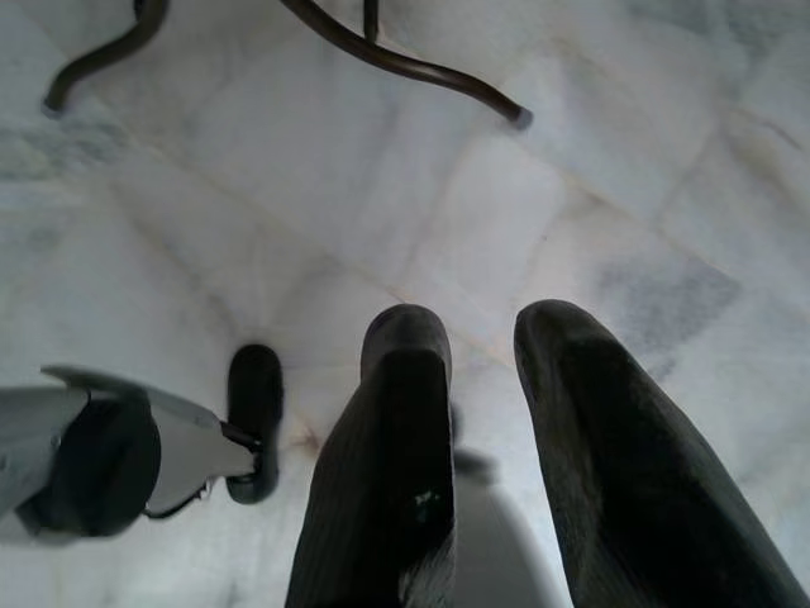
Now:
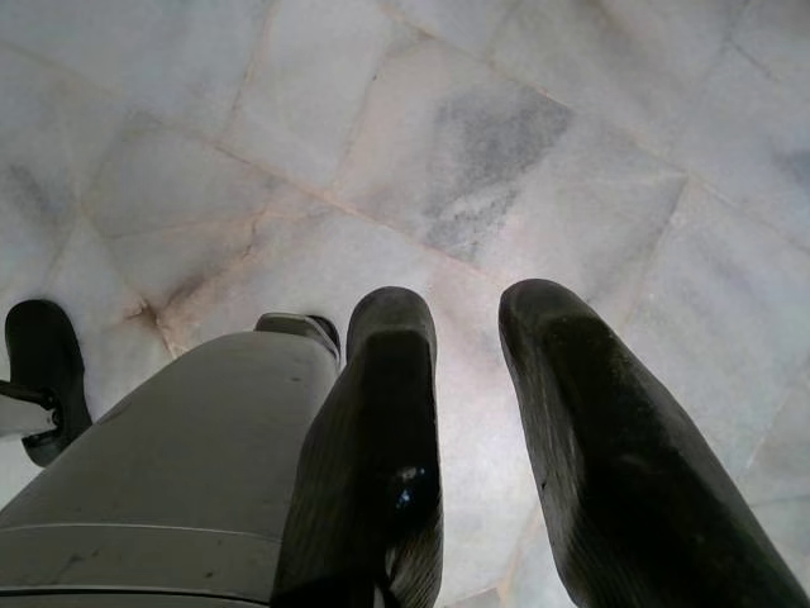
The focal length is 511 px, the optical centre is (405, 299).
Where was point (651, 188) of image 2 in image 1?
out of view
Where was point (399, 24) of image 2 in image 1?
[572, 188]
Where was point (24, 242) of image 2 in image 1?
[212, 366]
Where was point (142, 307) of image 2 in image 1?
[307, 436]
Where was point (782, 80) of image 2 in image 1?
out of view
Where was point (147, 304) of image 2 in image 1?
[311, 434]
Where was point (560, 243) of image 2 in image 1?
[716, 418]
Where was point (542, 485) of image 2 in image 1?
on the gripper
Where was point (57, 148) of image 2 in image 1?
[250, 283]
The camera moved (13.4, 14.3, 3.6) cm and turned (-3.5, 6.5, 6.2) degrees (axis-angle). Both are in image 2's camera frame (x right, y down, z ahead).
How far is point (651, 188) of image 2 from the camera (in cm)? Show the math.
In image 1: out of view, so can't triangulate
Depth ≈ 67.7 cm
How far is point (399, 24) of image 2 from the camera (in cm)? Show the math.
In image 1: (572, 188)
Lens distortion: small
Corrected for the turn = (572, 188) rotated by (3.5, -6.5, -6.2) degrees = (498, 144)
Shift in y = 144 - 24 = 120 px
Pixels from centre = 144 - 299 = -155 px
Depth = (focal length × move down - pixels from centre × move ahead) / shift = (511 × 14.3 - (-155) × 3.6) / 120 = (7307.3 - (-558)) / 120 = 7865.3 / 120 = 65.5 cm
